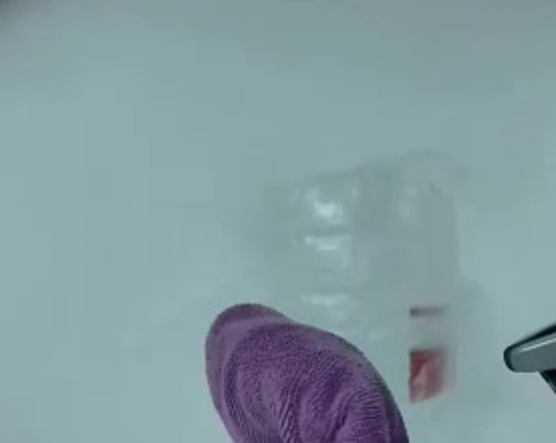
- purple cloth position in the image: (313, 407)
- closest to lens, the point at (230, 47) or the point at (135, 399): the point at (135, 399)
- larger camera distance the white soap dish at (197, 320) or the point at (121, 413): white soap dish not found
